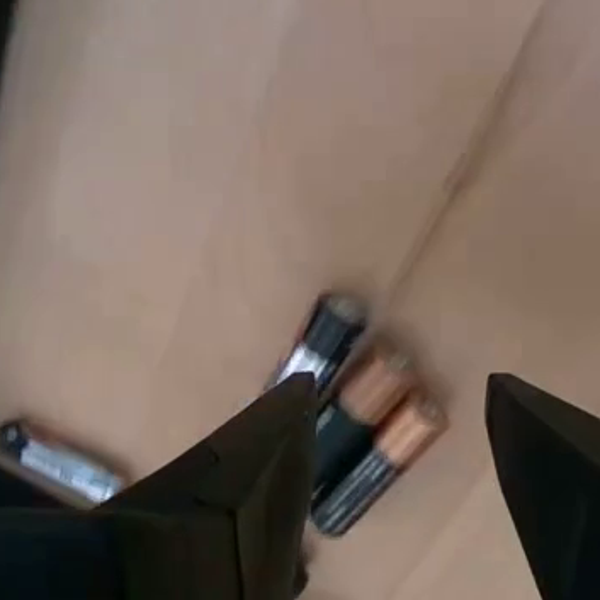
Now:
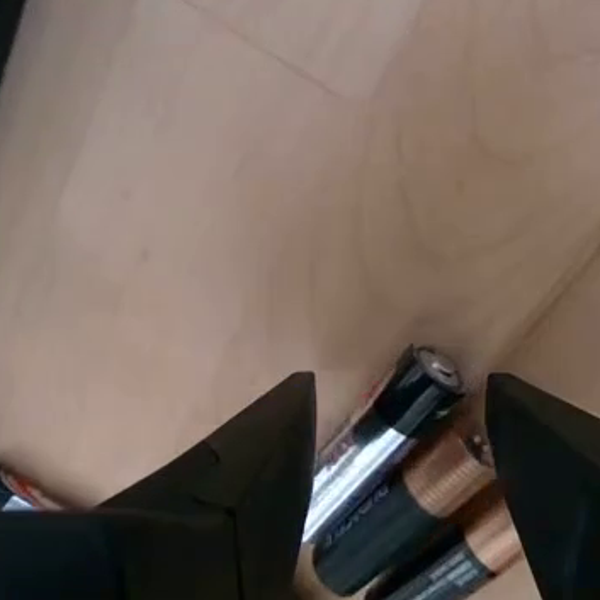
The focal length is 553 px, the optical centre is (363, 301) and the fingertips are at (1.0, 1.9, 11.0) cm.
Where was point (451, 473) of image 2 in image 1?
[375, 388]
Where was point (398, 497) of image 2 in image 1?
[338, 413]
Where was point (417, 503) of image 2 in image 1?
[350, 416]
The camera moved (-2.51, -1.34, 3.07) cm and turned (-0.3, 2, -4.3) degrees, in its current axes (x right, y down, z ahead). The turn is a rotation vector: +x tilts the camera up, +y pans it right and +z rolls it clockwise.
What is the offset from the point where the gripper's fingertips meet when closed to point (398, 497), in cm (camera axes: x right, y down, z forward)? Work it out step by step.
Match in image 1: (338, 413)
Lens distortion: small
With the camera's turn undone = (338, 413) rotated by (0.3, -2, 4.3) degrees = (310, 407)
Parallax in y = 407 - 497 = -90 px
Pixels from centre = 407 - 301 = 106 px
Depth = (focal length · move down - pixels from centre · move ahead) / parallax = (553 · (-1.34) - 106 · 3.07) / (-90) = (-741.02 - 325.42) / (-90) = -1066.44 / (-90) = 11.8 cm
Right of the camera = (x - centre x) · depth / focal length = (398 - 363) · 11.8 / 553 = 0.7 cm
Down from the camera = (y - centre y) · depth / focal length = (497 - 301) · 11.8 / 553 = 4.2 cm
Offset = (right, down, depth) - fingertips = (0.7, 4.2, 11.8) - (1.0, 1.9, 11.0) = (-0.3, 2.3, 0.8) cm
Would closing now pinch that exact spot? no
